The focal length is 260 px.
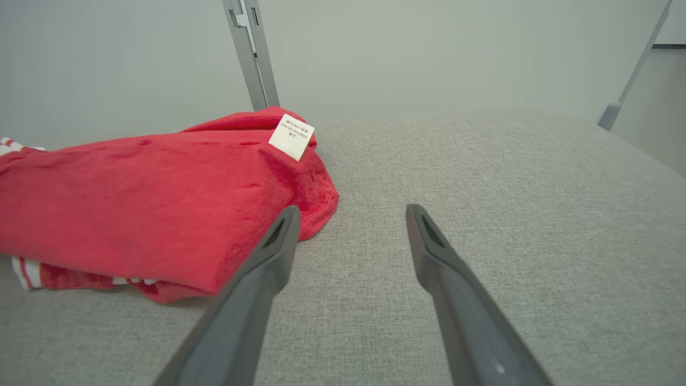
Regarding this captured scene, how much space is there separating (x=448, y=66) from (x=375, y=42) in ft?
0.639

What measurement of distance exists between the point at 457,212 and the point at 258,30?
2.054 ft

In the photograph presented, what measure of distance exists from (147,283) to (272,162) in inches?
4.51

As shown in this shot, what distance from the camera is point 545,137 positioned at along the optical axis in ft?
1.049

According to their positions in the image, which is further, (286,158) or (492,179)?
(492,179)

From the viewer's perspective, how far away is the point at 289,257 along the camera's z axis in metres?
0.089

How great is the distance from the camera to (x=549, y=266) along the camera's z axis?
17.6 cm

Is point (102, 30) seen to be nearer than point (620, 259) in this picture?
No

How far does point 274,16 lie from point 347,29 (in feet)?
0.552

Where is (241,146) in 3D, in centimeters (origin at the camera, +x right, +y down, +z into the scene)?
(-7.2, -3.4, 19.2)

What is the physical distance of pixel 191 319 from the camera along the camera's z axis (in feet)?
0.535

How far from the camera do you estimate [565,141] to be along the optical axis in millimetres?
310

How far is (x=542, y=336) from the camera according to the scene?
143 mm

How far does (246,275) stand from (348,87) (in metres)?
0.683

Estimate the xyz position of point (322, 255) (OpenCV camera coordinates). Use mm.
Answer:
(-13, 46, 191)

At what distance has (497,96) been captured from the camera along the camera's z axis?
2.294 feet

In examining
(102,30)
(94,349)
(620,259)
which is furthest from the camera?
(102,30)

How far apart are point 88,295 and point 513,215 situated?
0.326 metres

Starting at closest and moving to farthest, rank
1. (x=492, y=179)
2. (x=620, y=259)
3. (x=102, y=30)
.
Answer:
(x=620, y=259) < (x=492, y=179) < (x=102, y=30)

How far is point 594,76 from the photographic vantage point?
66.6 centimetres

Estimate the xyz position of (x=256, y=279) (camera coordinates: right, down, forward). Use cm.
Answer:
(-2.3, 2.4, 7.3)

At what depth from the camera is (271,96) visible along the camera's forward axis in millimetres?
706

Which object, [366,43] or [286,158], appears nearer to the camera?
[286,158]
